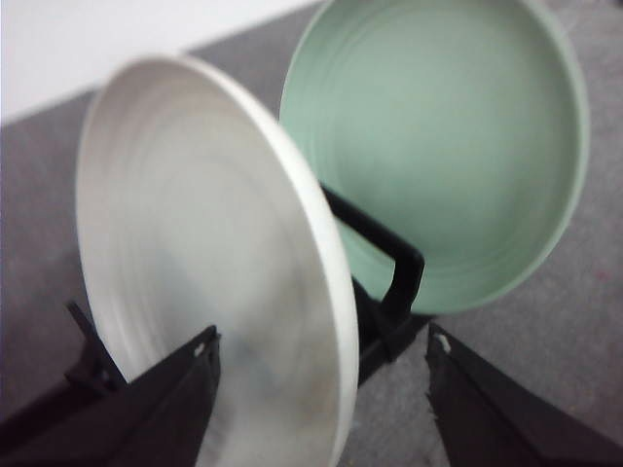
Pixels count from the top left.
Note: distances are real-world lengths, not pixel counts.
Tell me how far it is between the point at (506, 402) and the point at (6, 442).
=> It comes to 27.3 cm.
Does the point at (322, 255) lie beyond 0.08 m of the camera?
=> Yes
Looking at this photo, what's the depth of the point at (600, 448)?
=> About 7.2 cm.
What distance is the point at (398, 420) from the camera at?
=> 25.6 cm.
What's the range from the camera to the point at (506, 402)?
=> It's about 8.6 cm away.
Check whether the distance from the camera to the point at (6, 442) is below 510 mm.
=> Yes
